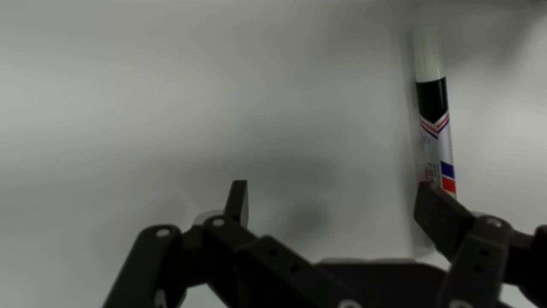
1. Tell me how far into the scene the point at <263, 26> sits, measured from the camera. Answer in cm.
approx. 16.8 centimetres
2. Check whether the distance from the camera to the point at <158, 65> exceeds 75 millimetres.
yep
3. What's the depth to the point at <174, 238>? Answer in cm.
approx. 10.5 centimetres
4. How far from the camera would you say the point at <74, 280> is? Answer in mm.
approx. 223 millimetres
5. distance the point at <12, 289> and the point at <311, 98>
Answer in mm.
approx. 250 millimetres
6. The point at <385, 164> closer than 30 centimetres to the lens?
yep
